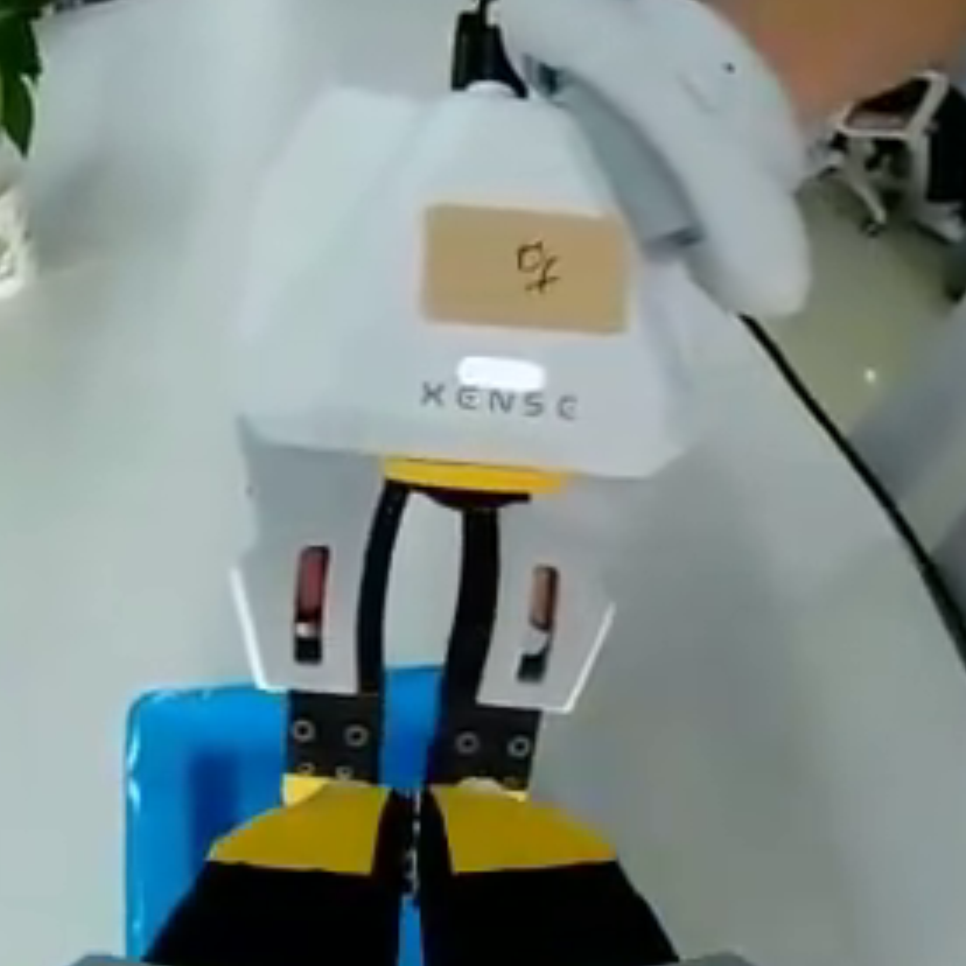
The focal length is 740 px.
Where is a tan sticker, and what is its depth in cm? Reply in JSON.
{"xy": [505, 267], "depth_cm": 8.5}
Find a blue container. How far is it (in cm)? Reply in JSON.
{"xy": [201, 747], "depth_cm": 26.0}
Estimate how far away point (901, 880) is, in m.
0.209
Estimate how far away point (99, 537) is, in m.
0.344
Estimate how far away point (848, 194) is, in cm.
204.6
